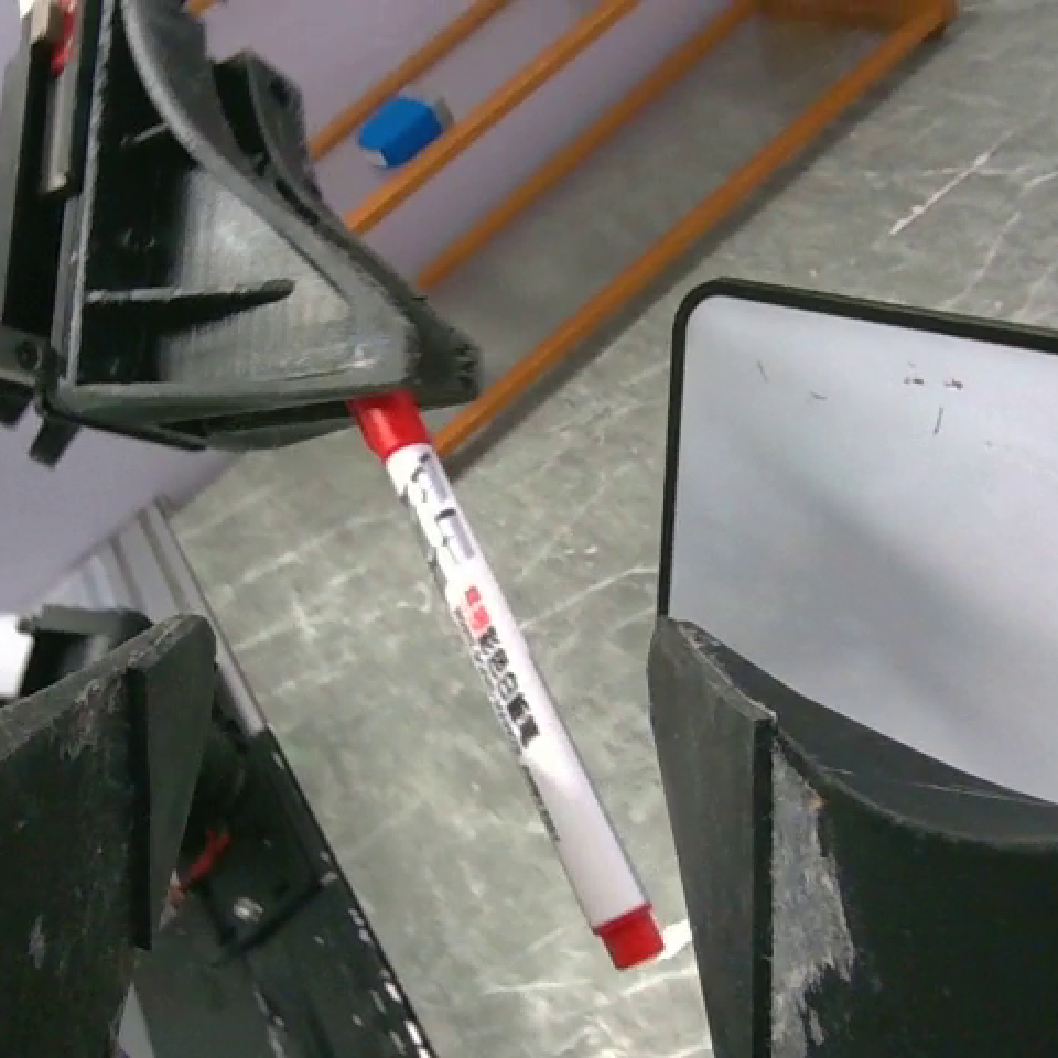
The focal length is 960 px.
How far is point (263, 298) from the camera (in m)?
0.200
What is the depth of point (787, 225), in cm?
62.5
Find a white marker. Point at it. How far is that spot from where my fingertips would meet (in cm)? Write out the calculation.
Where the fingertips would meet: pixel (432, 645), depth ≈ 14.9 cm
White marker: pixel (605, 880), depth ≈ 14.8 cm
Forward = object depth − fingertip depth = 14.8 − 14.9 = -0.1 cm
Right of the fingertips ≈ 2.7 cm
Down from the fingertips ≈ 3.6 cm
Straight-line distance = √(forward² + right² + down²) = √((-0.1)² + 2.7² + 3.6²) = 4.5 cm
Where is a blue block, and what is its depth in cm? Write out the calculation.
Pixel: (408, 122)
Edge pixels: (370, 155), (432, 102)
Span in pixels = √((432 − 370)² + (155 − 102)²) = 82 px
True span ≈ 4.9 cm
Depth = focal length × true span ÷ span in pixels = 960 × 4.9 ÷ 82 = 57.4 cm
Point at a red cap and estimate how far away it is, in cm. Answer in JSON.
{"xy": [629, 935], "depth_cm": 14.8}
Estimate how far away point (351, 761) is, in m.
0.531
